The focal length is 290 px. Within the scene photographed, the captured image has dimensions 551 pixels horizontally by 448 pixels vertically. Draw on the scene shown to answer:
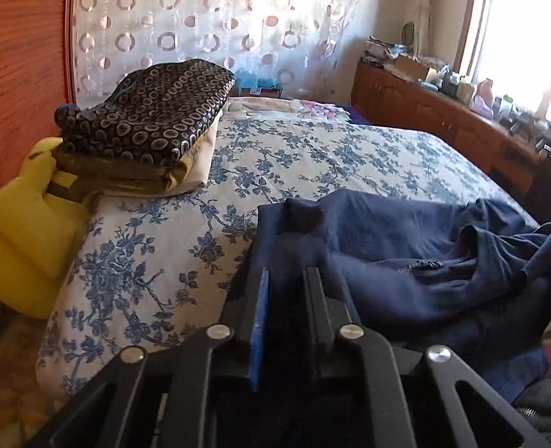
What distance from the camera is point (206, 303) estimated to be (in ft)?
0.69

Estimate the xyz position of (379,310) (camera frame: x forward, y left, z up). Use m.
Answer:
(0.174, -0.068, -0.058)

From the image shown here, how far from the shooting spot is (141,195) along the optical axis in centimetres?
29.2

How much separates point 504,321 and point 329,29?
7.583 feet

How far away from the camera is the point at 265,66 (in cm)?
194.2

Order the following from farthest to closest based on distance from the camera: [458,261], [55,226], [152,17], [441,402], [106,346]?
[152,17] → [55,226] → [458,261] → [106,346] → [441,402]

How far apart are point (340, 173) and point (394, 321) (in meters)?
0.25

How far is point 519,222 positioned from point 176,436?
464mm

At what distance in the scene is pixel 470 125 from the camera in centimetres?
123.6

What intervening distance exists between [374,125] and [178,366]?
7.584ft

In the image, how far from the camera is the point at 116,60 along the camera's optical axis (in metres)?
1.57

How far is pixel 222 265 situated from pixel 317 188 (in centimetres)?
16.5

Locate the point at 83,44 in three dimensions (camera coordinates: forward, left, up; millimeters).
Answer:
(1388, 1410, 1239)

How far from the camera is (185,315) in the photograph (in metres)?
0.20

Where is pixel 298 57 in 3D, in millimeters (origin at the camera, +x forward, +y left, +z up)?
(1944, -173, 1286)

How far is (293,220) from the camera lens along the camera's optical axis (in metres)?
0.25

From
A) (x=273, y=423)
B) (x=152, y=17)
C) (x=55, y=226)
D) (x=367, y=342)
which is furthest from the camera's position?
(x=152, y=17)

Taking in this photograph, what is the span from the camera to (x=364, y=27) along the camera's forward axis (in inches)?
74.30

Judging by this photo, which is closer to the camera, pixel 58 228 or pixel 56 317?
pixel 56 317

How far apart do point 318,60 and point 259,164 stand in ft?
6.72

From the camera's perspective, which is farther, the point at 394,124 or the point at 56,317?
the point at 394,124

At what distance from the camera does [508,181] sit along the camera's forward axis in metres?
1.07

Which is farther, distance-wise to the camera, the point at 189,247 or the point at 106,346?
the point at 189,247
